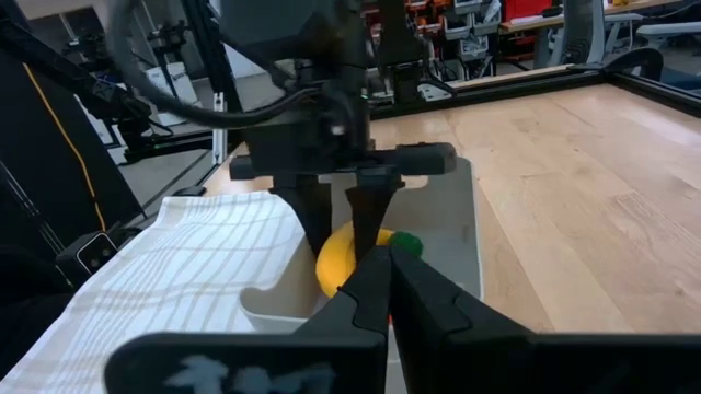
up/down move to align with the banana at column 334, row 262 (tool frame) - Down by 3.2 inches
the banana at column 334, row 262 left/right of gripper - Left
